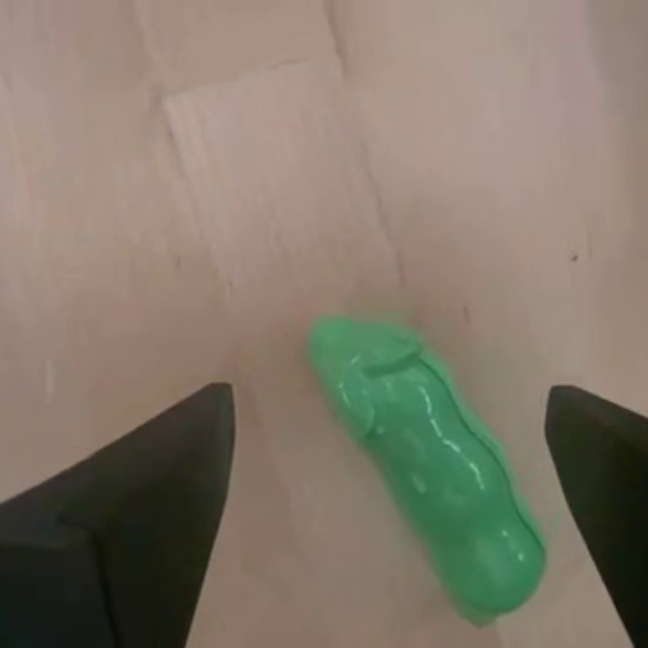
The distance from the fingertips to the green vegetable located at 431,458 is 28mm.
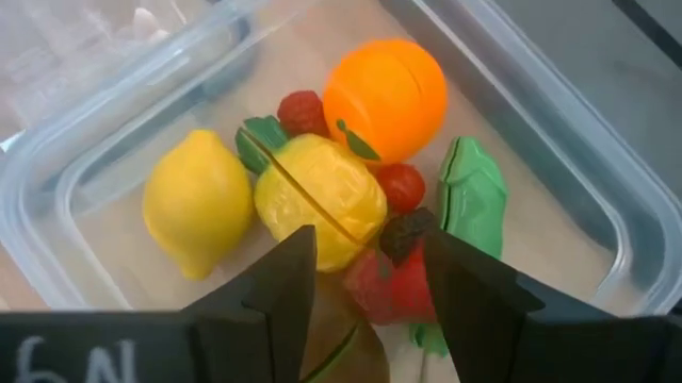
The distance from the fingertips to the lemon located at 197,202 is 70mm.
